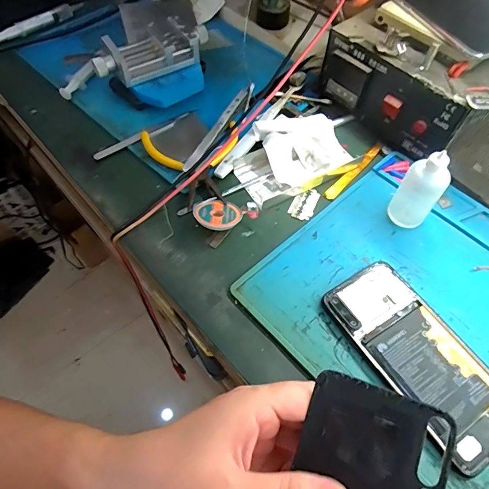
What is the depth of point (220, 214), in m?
0.365
